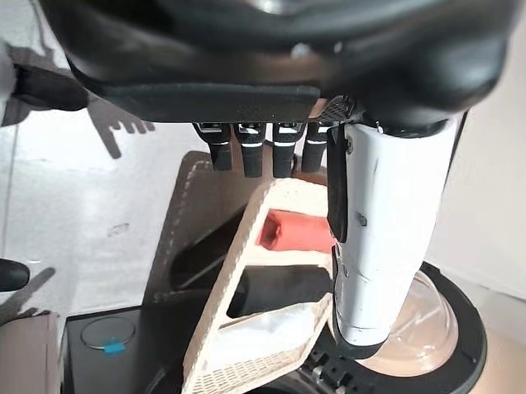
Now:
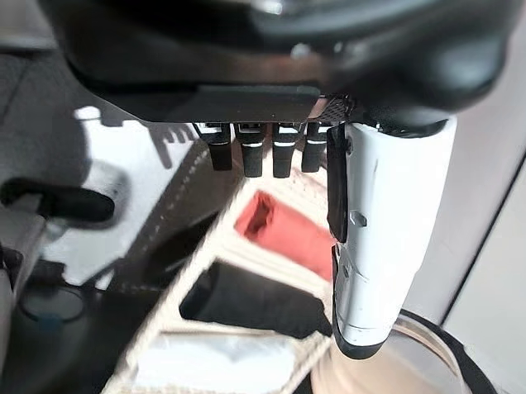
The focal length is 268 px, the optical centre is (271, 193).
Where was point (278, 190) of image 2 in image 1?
[277, 202]
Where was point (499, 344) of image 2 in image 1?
[469, 250]
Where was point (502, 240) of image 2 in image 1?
[461, 164]
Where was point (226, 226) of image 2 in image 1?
[249, 248]
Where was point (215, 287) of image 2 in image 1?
[249, 290]
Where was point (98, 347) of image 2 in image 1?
[160, 352]
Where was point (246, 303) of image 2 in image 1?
[273, 292]
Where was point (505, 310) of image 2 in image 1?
[471, 222]
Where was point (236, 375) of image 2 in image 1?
[275, 342]
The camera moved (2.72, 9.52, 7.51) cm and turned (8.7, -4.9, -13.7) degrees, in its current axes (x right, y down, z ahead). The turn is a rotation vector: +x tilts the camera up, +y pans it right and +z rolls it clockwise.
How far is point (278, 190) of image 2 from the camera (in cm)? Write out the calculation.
Same point in image 1: (277, 202)
Lens distortion: small
With the camera's turn undone = (277, 202) rotated by (-8.7, 4.9, 13.7) degrees = (293, 247)
Parallax in y = 247 - 190 = 57 px
Pixels from centre = 247 - 193 = 54 px
Depth = (focal length * move down - pixels from centre * move ahead) / parallax = (268 * 9.52 - 54 * 7.51) / 57 = (2551.36 - 405.54) / 57 = 2145.82 / 57 = 37.6 cm
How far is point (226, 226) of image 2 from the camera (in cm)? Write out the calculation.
Same point in image 1: (249, 248)
Lens distortion: small
With the camera's turn undone = (249, 248) rotated by (-8.7, 4.9, 13.7) degrees = (254, 287)
Parallax in y = 287 - 226 = 61 px
Pixels from centre = 287 - 193 = 94 px
Depth = (focal length * move down - pixels from centre * move ahead) / parallax = (268 * 9.52 - 94 * 7.51) / 61 = (2551.36 - 705.94) / 61 = 1845.42 / 61 = 30.3 cm
